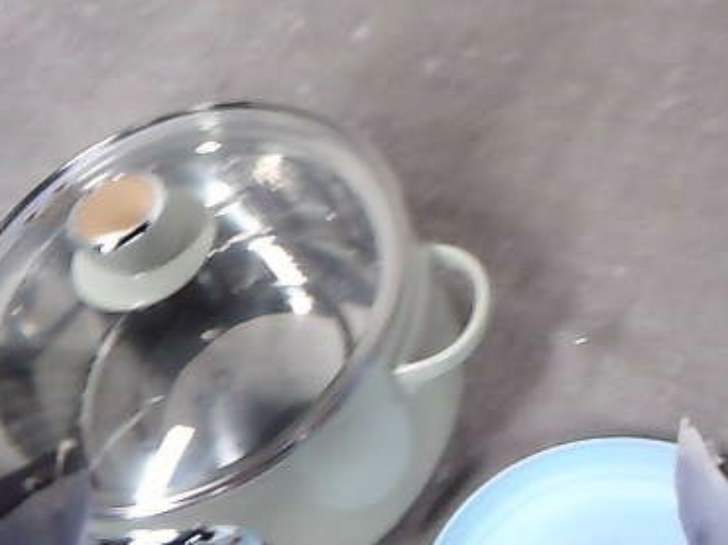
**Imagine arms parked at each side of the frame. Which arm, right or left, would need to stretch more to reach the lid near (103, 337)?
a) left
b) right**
b) right

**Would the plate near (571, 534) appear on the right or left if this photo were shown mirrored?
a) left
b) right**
a) left

